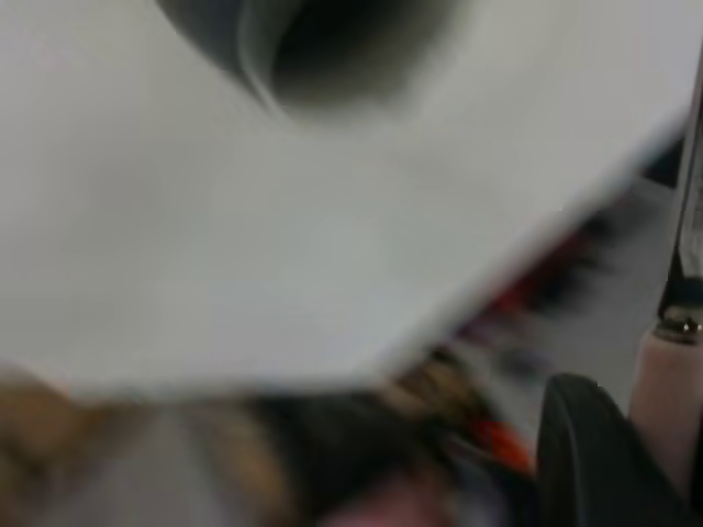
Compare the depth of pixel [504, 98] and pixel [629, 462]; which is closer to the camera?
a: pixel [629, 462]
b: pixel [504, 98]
a
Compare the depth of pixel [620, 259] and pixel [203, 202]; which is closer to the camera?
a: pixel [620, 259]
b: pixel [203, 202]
b
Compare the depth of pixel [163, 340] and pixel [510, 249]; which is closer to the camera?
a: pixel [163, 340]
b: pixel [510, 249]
a
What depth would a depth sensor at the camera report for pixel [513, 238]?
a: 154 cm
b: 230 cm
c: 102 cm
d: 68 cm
d
